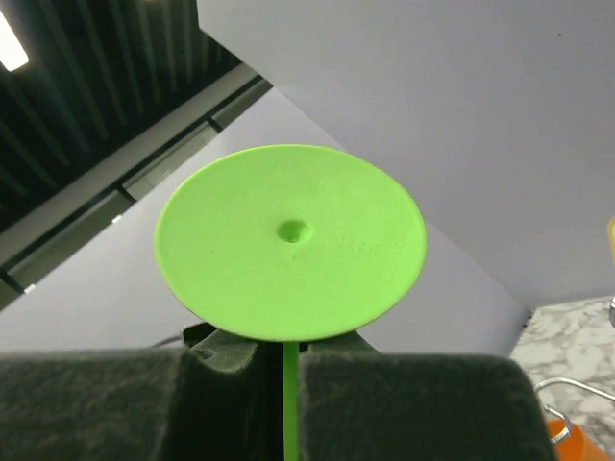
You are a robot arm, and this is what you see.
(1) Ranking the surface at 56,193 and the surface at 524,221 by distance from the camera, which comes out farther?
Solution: The surface at 56,193
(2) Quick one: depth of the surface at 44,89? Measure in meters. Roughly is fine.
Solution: Around 2.0 m
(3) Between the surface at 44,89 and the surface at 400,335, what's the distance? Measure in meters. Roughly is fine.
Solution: Around 2.3 m
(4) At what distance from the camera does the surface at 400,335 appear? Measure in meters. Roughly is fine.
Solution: Around 0.9 m
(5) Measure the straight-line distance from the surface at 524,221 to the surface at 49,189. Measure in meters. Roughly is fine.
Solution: Around 2.7 m
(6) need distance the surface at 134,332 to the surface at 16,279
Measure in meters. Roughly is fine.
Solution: Around 2.0 m
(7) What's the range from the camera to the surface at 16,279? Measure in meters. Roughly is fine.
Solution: Around 2.2 m
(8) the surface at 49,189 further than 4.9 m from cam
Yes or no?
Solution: No
